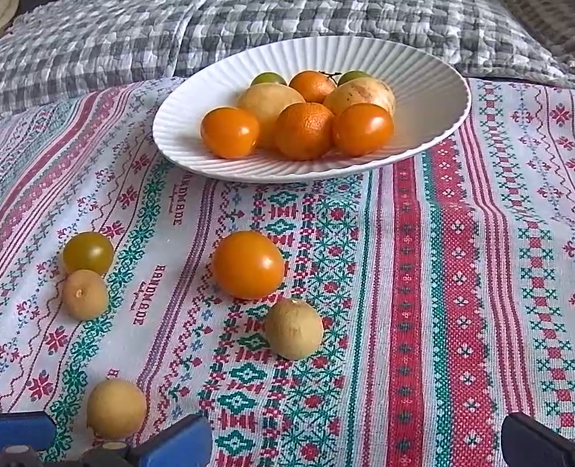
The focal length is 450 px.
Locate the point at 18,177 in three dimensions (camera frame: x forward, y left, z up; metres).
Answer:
(0.353, 0.245, 0.061)

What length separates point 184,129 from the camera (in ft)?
0.99

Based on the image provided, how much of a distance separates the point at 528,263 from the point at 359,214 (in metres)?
0.09

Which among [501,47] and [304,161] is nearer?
[304,161]

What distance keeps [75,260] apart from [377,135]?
0.18m

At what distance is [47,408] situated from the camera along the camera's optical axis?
192 mm

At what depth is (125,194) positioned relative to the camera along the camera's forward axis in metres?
0.30

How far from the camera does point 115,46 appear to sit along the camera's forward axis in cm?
43.9

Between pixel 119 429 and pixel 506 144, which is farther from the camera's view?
pixel 506 144

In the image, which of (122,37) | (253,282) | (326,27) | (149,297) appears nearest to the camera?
(253,282)

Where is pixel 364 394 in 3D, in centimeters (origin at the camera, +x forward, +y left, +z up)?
(17.2, -3.1, -6.5)

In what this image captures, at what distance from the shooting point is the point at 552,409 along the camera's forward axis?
0.490 feet

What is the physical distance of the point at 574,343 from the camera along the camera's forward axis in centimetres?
17.1

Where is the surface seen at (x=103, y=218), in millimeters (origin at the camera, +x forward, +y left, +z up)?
(294, 127, 14)

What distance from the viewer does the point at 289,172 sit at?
9.43 inches

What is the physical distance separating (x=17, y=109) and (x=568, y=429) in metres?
0.62

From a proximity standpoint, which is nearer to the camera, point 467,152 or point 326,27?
point 467,152

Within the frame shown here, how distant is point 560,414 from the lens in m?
0.15

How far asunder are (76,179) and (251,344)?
21.8cm

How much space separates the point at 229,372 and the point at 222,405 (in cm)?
2.0

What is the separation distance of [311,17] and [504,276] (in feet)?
1.04

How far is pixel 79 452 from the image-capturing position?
0.17 metres

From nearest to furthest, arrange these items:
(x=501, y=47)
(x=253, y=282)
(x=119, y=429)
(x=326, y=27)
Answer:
(x=119, y=429), (x=253, y=282), (x=501, y=47), (x=326, y=27)
